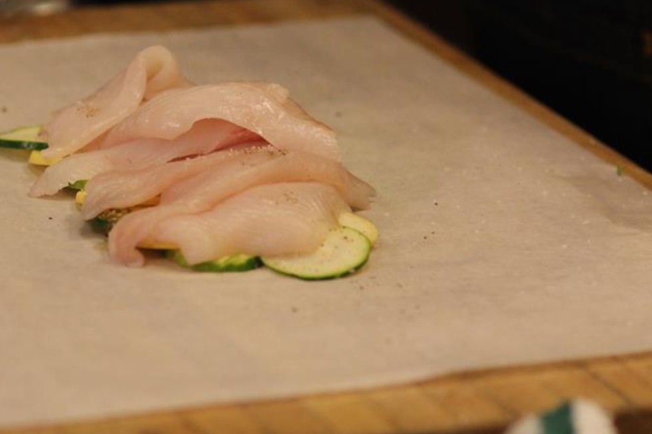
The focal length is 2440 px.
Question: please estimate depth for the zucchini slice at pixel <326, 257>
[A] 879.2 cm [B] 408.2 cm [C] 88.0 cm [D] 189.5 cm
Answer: C

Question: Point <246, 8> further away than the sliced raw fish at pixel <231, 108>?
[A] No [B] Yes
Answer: B

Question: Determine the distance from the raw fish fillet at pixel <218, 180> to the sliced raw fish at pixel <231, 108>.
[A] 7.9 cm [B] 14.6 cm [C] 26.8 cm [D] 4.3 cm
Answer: D

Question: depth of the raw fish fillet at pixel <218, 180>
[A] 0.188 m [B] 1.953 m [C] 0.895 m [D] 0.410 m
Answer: C

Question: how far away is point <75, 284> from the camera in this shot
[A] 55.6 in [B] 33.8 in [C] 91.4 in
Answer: B

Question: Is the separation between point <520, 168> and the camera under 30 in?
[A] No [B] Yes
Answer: A

